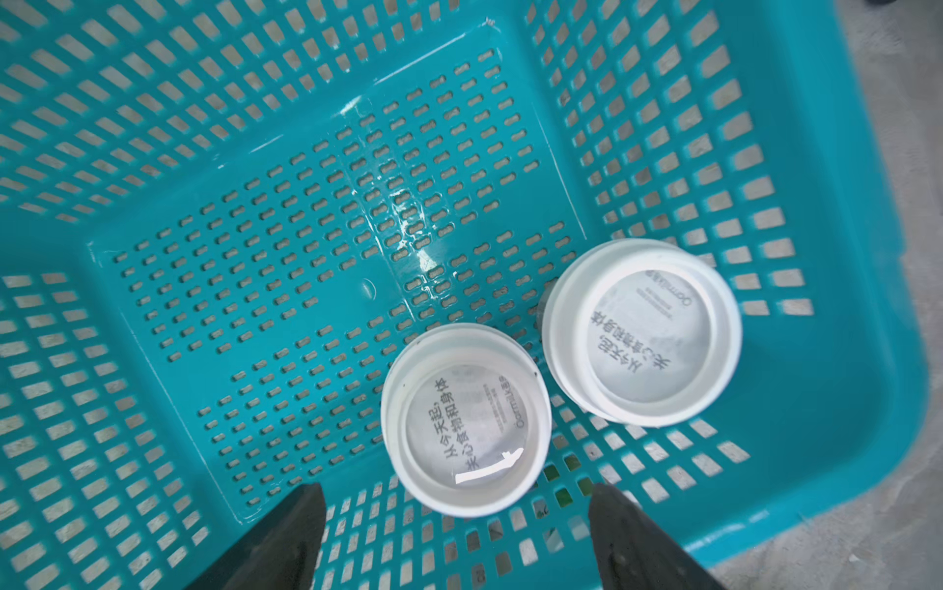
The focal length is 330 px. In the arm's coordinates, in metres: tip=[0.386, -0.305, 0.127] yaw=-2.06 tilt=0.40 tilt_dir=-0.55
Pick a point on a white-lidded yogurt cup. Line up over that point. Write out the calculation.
White-lidded yogurt cup: at (466, 404)
Where the gripper would land: (457, 434)
Gap right in the picture ≈ 0.004 m
Gap up in the picture ≈ 0.012 m
Picture right, in the arm's axes = (cos(yaw), sin(yaw)) = (cos(-2.06), sin(-2.06)) = (-0.470, -0.883)
Picture up, in the arm's axes = (-sin(yaw), cos(yaw)) = (0.883, -0.470)
Move = gap right * picture right + gap up * picture up = 0.004 * (-0.470, -0.883) + 0.012 * (0.883, -0.470) = (0.009, -0.009) m
Target = tip + move = (0.386, -0.305) + (0.009, -0.009) = (0.395, -0.314) m
Length of the move = sqrt(0.009^2 + (-0.009)^2) = 0.013 m
Lined up before moving (within 0.02 m)? 0.013 < 0.02, so yes
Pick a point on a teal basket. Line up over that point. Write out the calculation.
Teal basket: at (292, 181)
Where the gripper would land: (457, 434)
Gap right in the picture ≈ -0.093 m
Gap up in the picture ≈ 0.113 m
Picture right, in the arm's axes = (cos(yaw), sin(yaw)) = (cos(-2.06), sin(-2.06)) = (-0.470, -0.883)
Picture up, in the arm's axes = (-sin(yaw), cos(yaw)) = (0.883, -0.470)
Move = gap right * picture right + gap up * picture up = -0.093 * (-0.470, -0.883) + 0.113 * (0.883, -0.470) = (0.143, 0.029) m
Target = tip + move = (0.386, -0.305) + (0.143, 0.029) = (0.529, -0.276) m
Length of the move = sqrt(0.143^2 + 0.029^2) = 0.146 m
Lined up before moving (within 0.02 m)? 0.146 >= 0.02, so no
